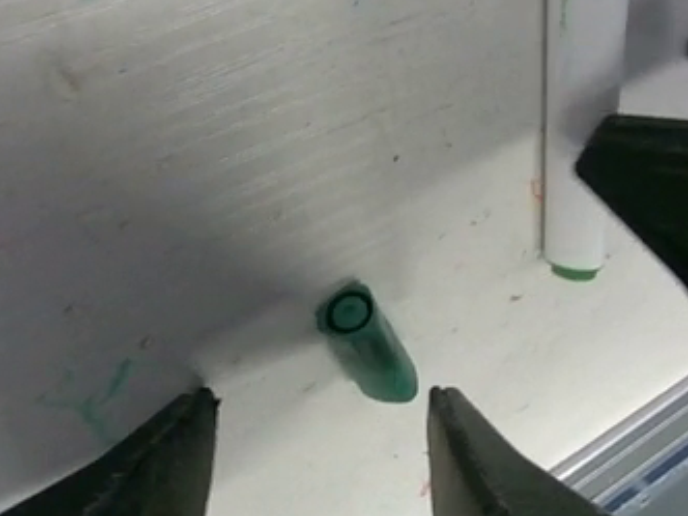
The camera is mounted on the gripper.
Which object lies further away from the lens, the spot at 684,166 or the spot at 297,386?

the spot at 297,386

At what distance from the camera does the spot at 69,336 appear?

about 0.124 meters

Tell me the distance from the viewpoint to the spot at 65,309.

about 0.120 meters

Does the camera see the spot at 7,48 from a shorter distance than the spot at 369,195?

yes

